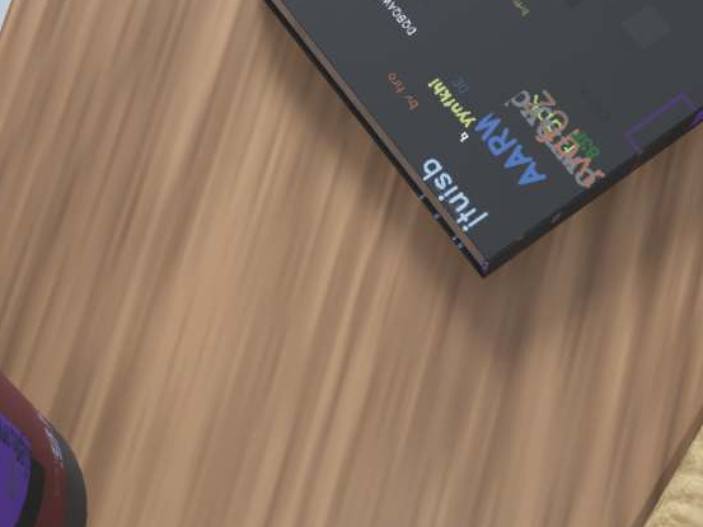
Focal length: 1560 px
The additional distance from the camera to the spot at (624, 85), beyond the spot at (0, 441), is 15 centimeters.
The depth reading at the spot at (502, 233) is 49 centimeters.
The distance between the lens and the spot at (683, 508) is 47 centimeters.
